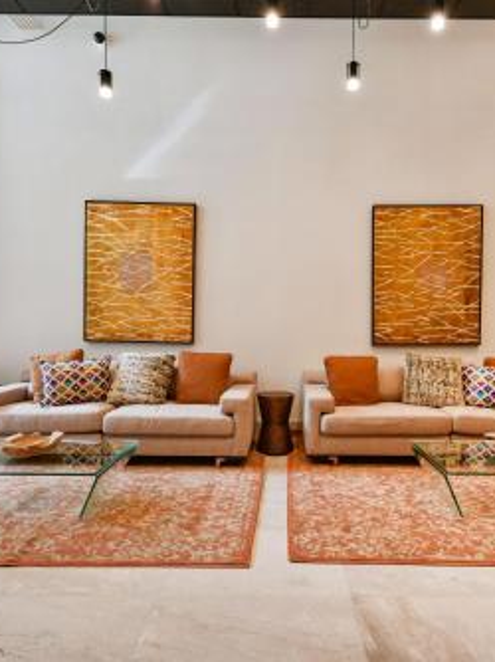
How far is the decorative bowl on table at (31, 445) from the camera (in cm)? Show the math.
Edge pixels: (0, 446), (58, 444)
True size ~ 34.9 cm
Size in pixels = sqrt((58 - 0)**2 + (446 - 444)**2) = 58 px
Focal length ~ 450 px
Distance = focal length * true size / size in pixels = 450 * 34.9 / 58 = 270.8 cm
